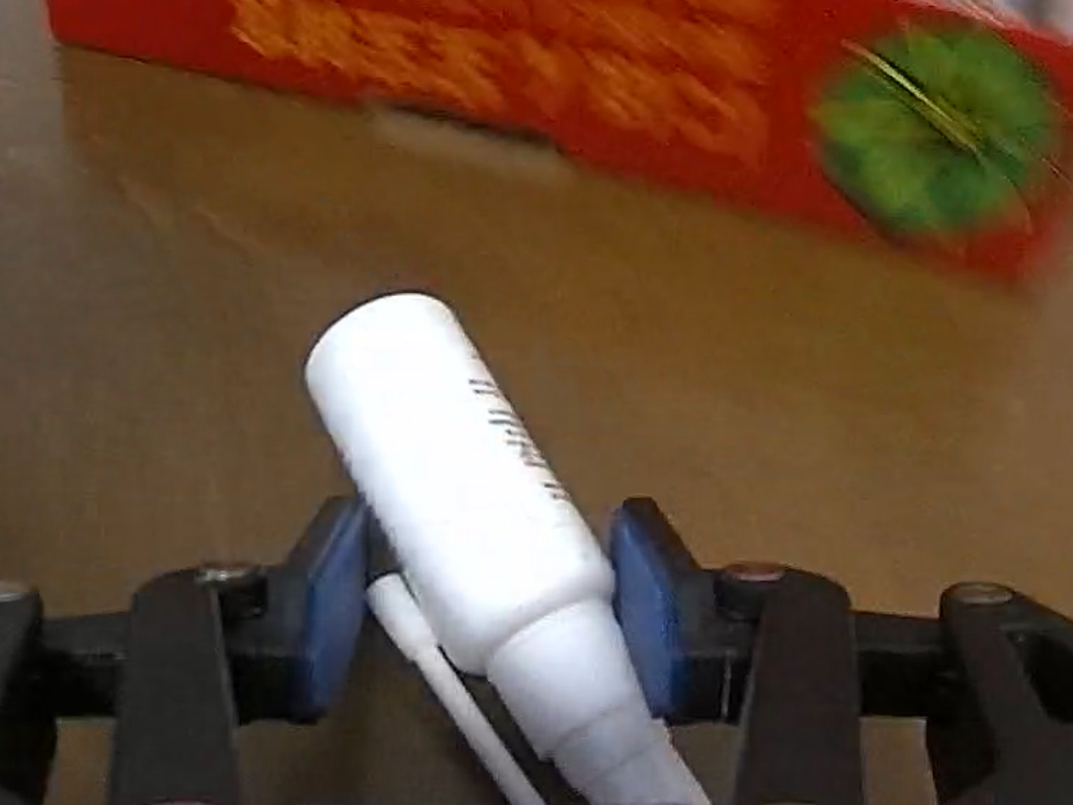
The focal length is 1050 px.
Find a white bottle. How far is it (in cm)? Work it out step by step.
Location: (507, 575)
Edge pixels: (426, 617), (587, 528)
Size in the image = sqrt((587 - 426)^2 + (617 - 528)^2) = 184 px
Real size ≈ 2.5 cm
Distance = focal length * real size / size in the image = 1050 * 2.5 / 184 = 14.3 cm
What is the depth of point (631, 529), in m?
0.12
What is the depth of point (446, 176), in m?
0.28
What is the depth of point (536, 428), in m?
0.21
